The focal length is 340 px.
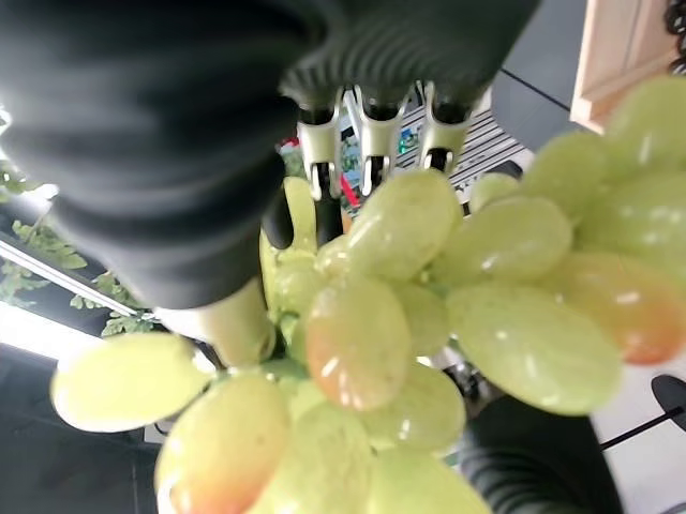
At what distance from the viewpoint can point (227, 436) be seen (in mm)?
71

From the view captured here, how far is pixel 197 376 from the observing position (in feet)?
0.34

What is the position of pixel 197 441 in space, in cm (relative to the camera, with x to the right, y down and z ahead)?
(-2.7, 3.5, 7.1)

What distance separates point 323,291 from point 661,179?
8.1 cm

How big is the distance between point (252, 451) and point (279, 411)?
0.033ft

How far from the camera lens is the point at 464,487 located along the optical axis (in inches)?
3.58

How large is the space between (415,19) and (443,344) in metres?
0.07

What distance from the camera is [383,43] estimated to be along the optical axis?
60 mm

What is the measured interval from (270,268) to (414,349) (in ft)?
0.20

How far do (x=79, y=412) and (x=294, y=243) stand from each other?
0.10 meters

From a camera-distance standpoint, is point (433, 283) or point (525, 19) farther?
point (433, 283)

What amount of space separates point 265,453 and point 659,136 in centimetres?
11.8

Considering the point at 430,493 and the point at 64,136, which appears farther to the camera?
the point at 430,493

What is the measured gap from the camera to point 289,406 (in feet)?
0.27

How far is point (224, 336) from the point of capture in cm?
8.4

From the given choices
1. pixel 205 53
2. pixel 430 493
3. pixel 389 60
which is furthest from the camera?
pixel 430 493

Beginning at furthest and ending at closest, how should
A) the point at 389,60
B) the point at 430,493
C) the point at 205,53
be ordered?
1. the point at 430,493
2. the point at 389,60
3. the point at 205,53

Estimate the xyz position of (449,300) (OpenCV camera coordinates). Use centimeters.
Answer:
(3.1, 0.7, 8.6)

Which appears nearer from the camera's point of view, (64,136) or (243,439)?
(64,136)

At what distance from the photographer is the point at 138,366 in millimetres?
99

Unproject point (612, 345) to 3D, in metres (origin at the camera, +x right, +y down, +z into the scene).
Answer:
(0.060, 0.015, 0.071)

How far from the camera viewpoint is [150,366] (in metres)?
0.10

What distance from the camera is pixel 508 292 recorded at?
0.08 meters
